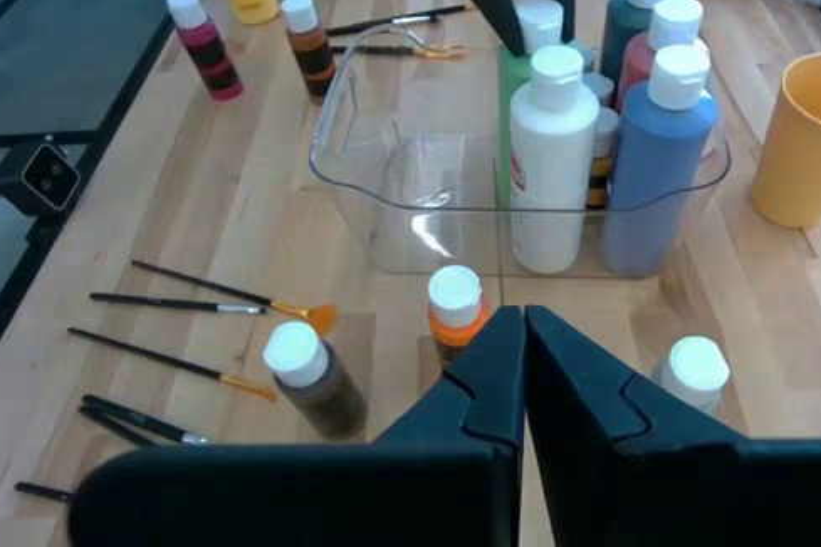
> How wide is the blue bottle located at (669,111), so I know how far to open the claw?
Options: 43 mm | 108 mm | 68 mm
43 mm
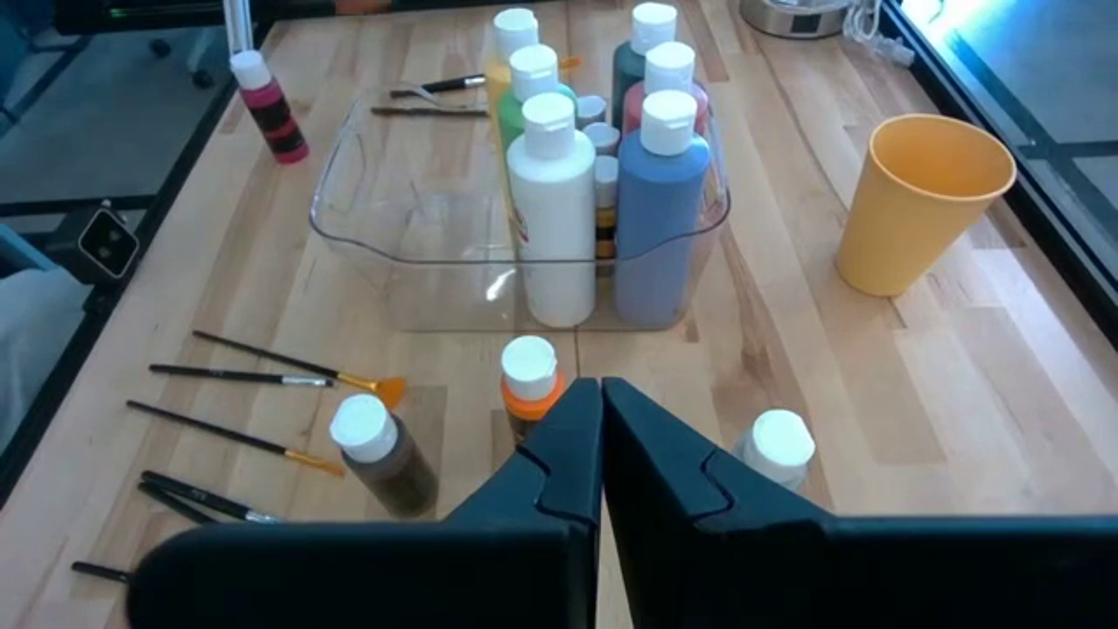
> How wide is the orange cup, so I know how far to open the claw?
Options: 147 mm | 76 mm
76 mm
